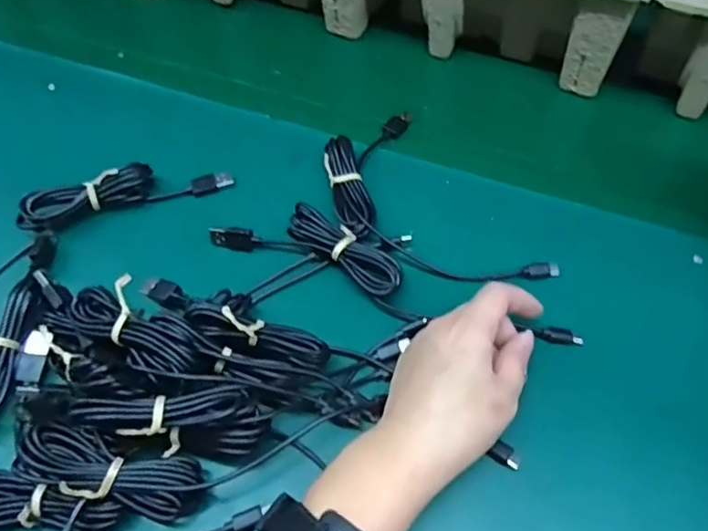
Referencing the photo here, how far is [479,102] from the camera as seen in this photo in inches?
20.42

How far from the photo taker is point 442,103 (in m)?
0.529

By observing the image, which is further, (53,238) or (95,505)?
(53,238)

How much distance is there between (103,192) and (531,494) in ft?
1.156

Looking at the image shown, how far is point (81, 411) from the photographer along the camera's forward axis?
30.1 centimetres

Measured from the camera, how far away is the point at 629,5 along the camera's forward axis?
0.404 metres

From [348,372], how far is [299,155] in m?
0.206

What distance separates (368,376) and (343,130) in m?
0.299

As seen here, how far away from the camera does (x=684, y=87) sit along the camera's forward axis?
45.6cm

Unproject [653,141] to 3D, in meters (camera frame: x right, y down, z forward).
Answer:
(0.258, -0.107, 0.467)

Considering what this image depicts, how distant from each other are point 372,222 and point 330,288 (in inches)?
2.30

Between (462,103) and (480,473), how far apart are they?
33.8 centimetres

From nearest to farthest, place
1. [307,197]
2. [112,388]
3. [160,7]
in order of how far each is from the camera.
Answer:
[112,388] < [307,197] < [160,7]

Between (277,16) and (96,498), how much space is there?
0.465m

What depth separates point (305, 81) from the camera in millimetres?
585

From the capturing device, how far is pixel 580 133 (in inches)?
19.17

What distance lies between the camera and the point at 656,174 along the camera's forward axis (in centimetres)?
46.2

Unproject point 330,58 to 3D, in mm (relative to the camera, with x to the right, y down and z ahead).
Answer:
(-22, -206, 570)

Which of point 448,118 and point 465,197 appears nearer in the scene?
point 465,197

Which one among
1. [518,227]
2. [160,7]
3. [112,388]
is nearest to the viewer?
[112,388]

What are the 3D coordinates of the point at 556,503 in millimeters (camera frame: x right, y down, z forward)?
(116, 136, 319)

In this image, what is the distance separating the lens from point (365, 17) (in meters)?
0.540

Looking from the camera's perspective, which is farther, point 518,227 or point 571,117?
point 571,117
